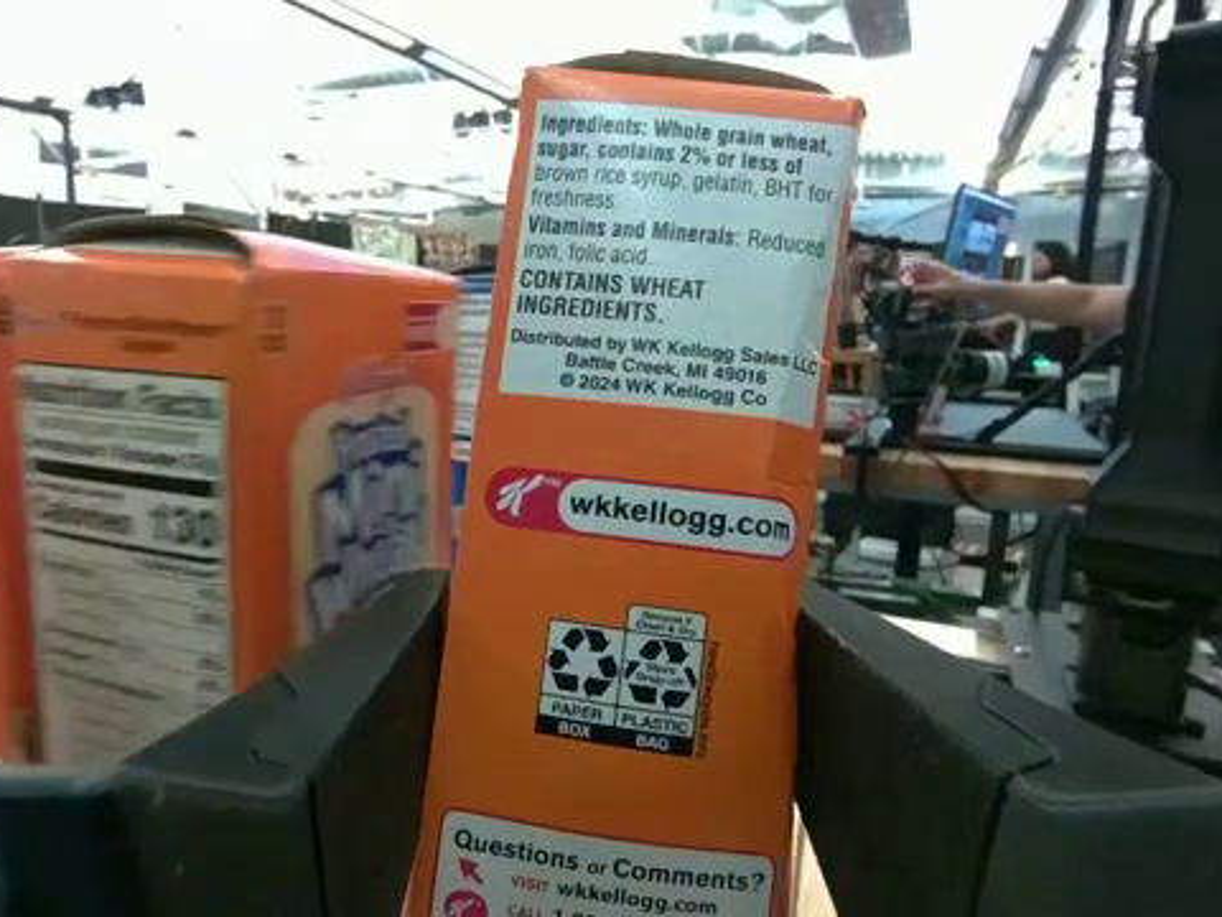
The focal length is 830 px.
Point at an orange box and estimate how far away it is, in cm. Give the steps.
Position in the image: (609, 801)
Edge pixels: (470, 478), (812, 510)
Size in pixels = √((812 − 470)² + (510 − 478)²) = 343 px
Physical size ≈ 3.8 cm
Distance = focal length × physical size / size in pixels = 830 × 3.8 / 343 = 9.2 cm
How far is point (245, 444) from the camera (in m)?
0.113
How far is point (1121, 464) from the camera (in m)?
0.469
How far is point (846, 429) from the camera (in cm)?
164.0
